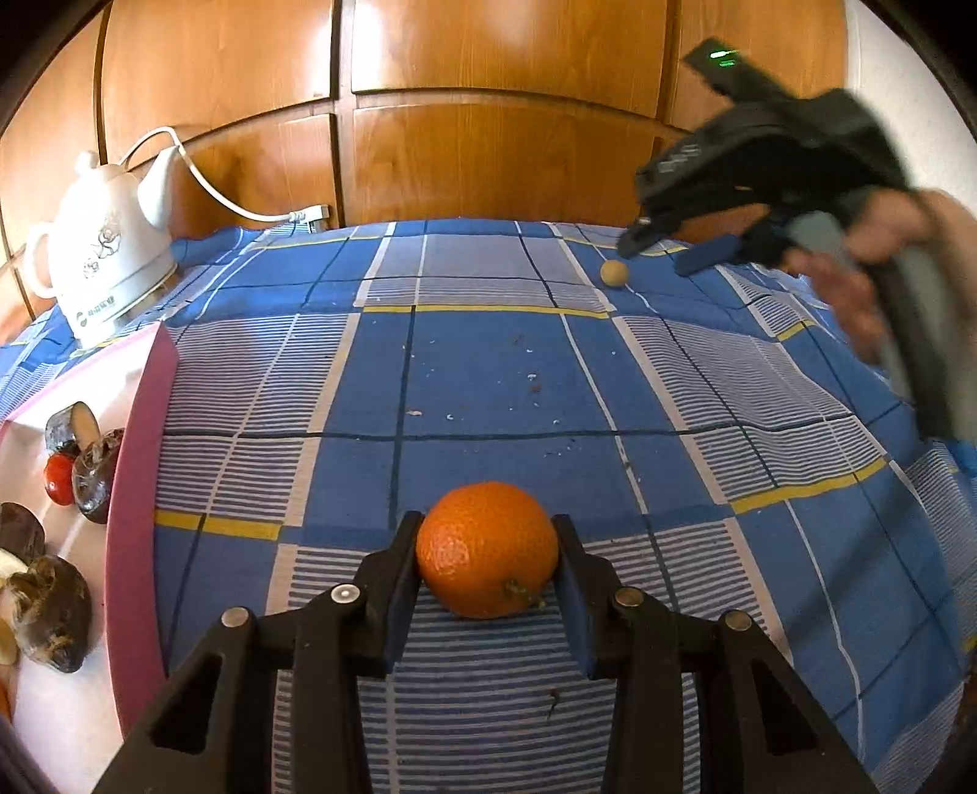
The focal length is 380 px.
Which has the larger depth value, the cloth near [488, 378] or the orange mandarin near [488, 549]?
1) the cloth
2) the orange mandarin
1
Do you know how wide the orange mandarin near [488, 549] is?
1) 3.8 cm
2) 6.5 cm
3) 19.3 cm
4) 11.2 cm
1
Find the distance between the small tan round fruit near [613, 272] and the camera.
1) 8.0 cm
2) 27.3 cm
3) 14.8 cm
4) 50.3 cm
2
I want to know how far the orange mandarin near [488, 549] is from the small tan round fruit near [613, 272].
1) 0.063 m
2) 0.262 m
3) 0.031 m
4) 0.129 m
2
